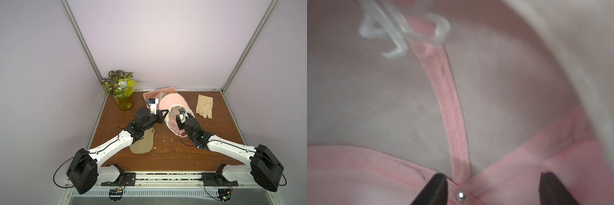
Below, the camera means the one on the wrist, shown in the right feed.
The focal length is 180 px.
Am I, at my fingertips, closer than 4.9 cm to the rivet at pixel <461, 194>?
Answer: yes
